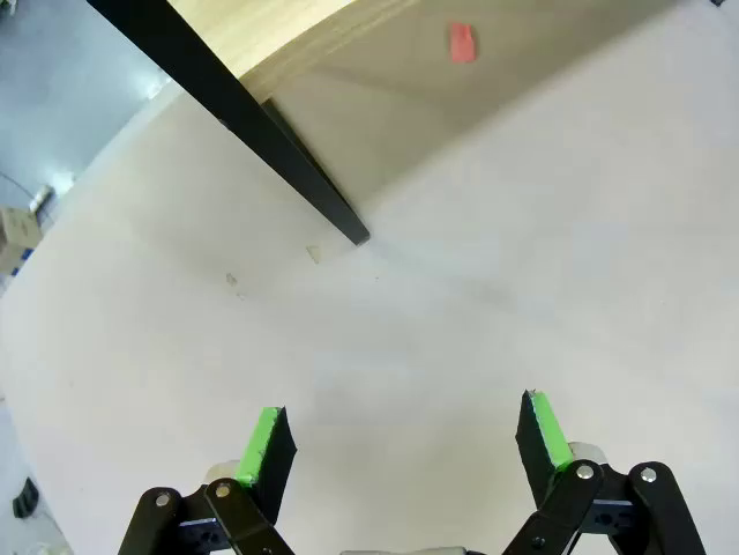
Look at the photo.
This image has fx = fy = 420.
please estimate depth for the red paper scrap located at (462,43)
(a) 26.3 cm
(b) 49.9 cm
a
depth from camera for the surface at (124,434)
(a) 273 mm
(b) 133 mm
a
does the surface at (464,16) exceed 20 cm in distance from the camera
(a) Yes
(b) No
a
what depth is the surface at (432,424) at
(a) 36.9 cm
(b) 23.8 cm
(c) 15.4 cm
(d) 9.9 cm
b
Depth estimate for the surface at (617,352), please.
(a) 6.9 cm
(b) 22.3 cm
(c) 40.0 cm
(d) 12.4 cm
b
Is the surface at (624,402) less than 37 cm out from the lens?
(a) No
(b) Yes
b
